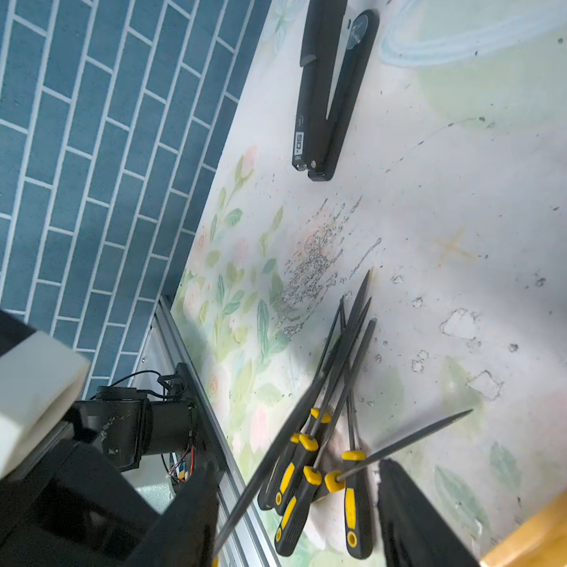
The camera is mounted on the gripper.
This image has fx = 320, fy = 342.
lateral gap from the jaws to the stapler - Right 4.4 cm
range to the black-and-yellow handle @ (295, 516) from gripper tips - 17.4 cm
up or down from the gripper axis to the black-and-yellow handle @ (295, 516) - Down
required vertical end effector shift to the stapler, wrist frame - Up 15.2 cm
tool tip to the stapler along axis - 29.0 cm
